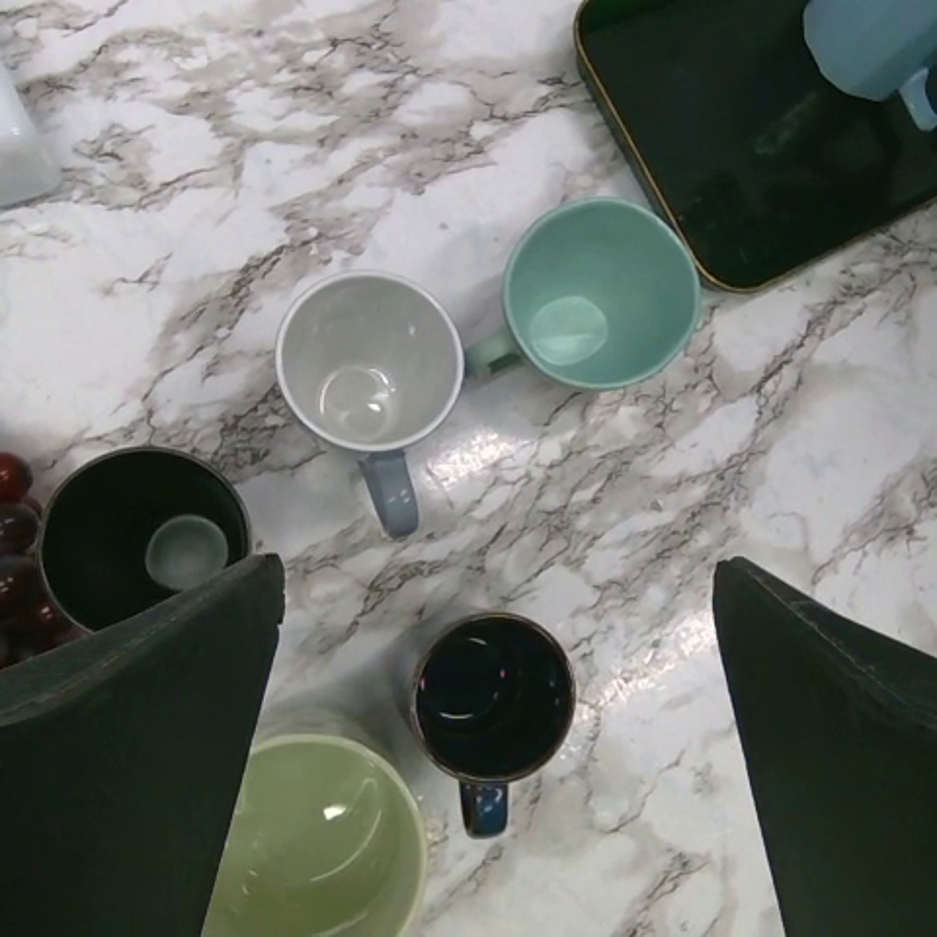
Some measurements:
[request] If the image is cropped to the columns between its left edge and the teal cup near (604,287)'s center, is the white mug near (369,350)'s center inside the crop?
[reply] Yes
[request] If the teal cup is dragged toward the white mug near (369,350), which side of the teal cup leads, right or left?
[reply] Left
